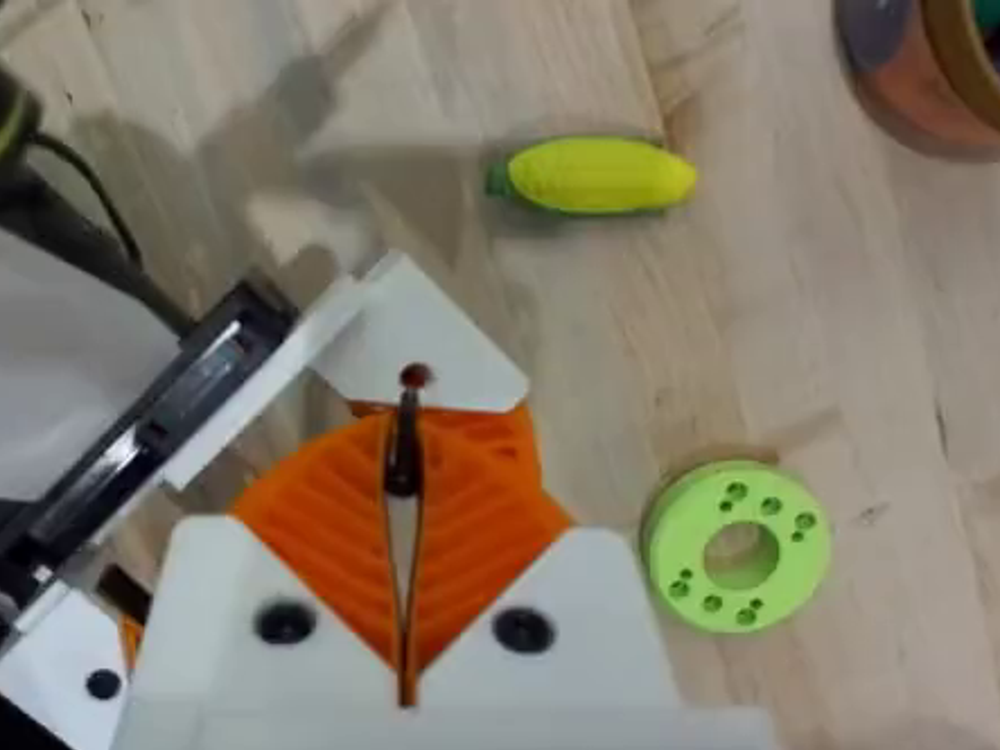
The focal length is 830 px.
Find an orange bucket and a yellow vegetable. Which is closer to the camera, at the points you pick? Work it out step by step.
Orange bucket: at (980, 71), depth ~ 26.6 cm
Yellow vegetable: at (597, 172), depth ~ 34.3 cm
Depths: 26.6 < 34.3
Closer to the camera: orange bucket
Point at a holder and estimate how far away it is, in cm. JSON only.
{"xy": [931, 82], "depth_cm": 29.3}
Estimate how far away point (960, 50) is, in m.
0.270
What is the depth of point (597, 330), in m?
0.389
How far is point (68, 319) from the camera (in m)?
0.170
